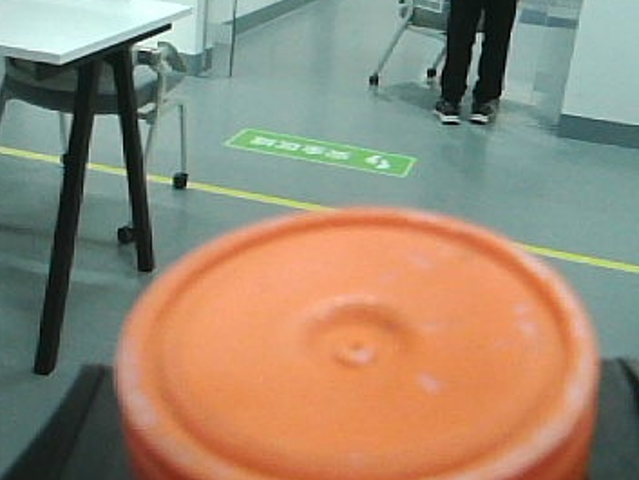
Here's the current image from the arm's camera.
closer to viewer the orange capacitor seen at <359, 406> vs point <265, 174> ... the orange capacitor seen at <359, 406>
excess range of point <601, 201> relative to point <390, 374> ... 335 centimeters
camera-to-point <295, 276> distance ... 9 centimeters
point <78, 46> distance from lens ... 178 centimeters
